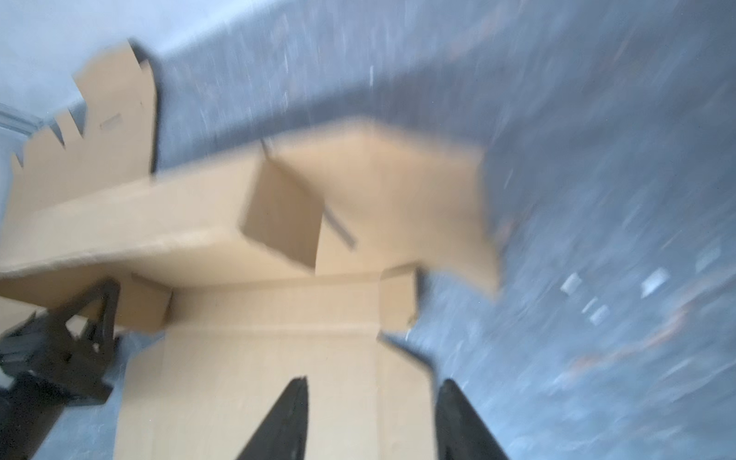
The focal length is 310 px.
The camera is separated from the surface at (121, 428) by 38.5 cm.
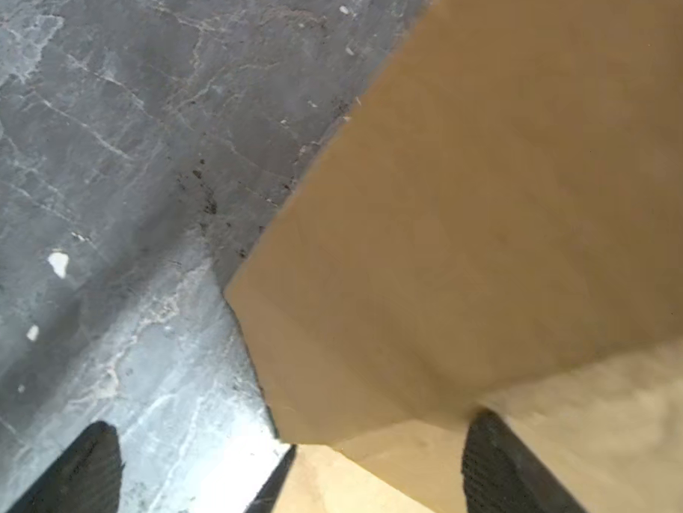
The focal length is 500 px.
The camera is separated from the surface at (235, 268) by 15.6 cm.
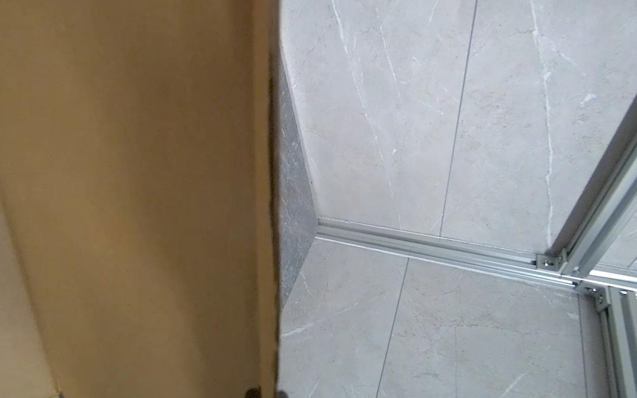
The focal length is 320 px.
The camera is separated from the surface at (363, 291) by 61.6 cm.
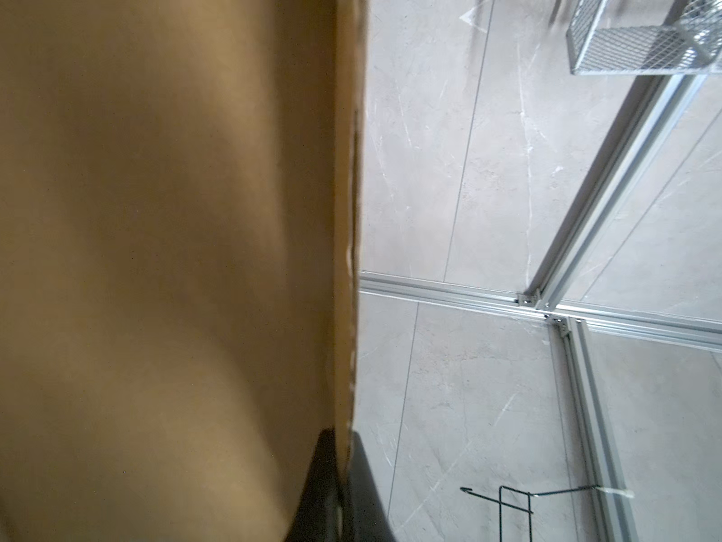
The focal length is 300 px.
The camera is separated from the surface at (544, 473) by 47.8 cm.
